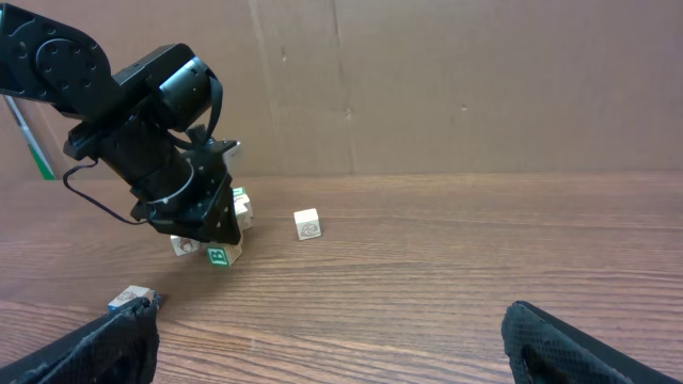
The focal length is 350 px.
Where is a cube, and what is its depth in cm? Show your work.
Position in the image: (304, 217)
Endpoints: (304, 210), (310, 237)
Size in the image = sqrt((310 - 304)**2 + (237 - 210)**2) = 28 px
Real size ~ 3.8 cm
Depth = focal length * real size / size in the image = 350 * 3.8 / 28 = 47.5 cm
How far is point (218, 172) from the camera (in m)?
0.387
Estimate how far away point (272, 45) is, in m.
0.589
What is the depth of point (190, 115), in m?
0.330
